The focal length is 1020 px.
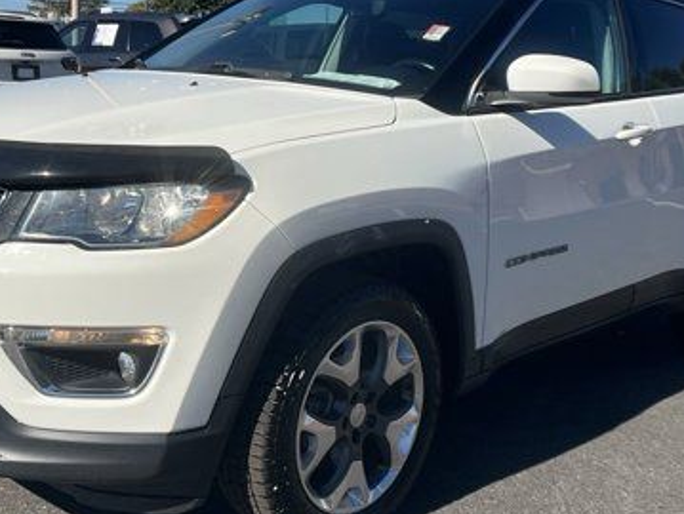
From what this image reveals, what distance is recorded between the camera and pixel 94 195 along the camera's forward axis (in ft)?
7.87

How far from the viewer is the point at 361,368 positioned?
9.79ft

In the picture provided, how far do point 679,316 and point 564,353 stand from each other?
57cm

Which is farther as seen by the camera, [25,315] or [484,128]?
[484,128]

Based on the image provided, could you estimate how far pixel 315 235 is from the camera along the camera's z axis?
2.62 meters

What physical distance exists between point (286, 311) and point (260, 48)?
1.48 metres

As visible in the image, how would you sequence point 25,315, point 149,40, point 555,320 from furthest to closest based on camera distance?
point 149,40 → point 555,320 → point 25,315

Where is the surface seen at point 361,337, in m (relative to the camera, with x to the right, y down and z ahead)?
(0.05, 0.23, 2.93)

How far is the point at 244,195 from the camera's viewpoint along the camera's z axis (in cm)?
248

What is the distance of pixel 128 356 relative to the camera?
244 centimetres

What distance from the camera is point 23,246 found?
7.78 feet

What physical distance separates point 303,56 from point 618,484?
187 cm

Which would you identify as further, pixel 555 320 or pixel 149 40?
pixel 149 40

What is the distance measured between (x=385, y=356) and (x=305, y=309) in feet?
1.18

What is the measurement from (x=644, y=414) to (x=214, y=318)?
2482 mm

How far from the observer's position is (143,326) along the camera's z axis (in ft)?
7.89

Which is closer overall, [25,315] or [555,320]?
[25,315]

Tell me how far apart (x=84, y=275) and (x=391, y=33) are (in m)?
1.70

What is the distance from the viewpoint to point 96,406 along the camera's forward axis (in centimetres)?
245

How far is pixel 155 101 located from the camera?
292 centimetres

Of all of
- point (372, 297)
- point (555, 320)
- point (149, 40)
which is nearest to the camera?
point (372, 297)

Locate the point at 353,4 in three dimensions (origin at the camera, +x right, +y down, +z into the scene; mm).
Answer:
(44, -974, 3885)

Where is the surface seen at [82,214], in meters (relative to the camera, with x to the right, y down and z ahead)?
(-0.62, -0.10, 2.39)
